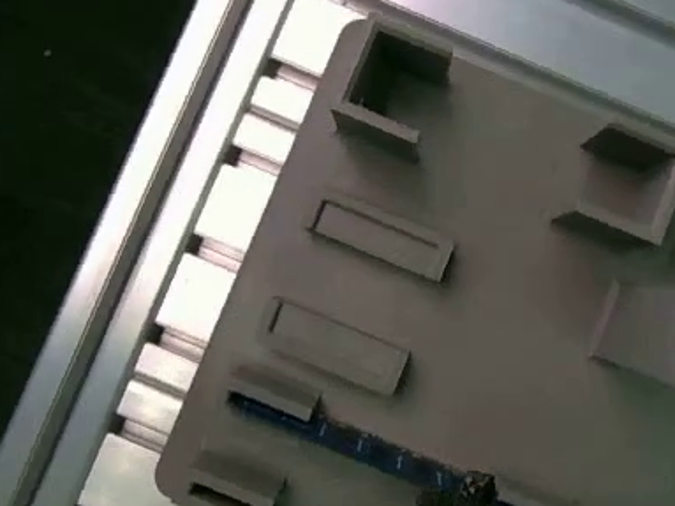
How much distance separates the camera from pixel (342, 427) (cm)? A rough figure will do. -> It's about 27 cm away.
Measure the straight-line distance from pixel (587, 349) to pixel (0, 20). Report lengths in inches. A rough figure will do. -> It's about 45 in.
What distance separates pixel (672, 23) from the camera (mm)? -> 280 mm.
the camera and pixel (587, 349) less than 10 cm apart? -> No.
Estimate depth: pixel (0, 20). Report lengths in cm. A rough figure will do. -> Looks like 115 cm.
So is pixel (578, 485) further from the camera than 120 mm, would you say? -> Yes.
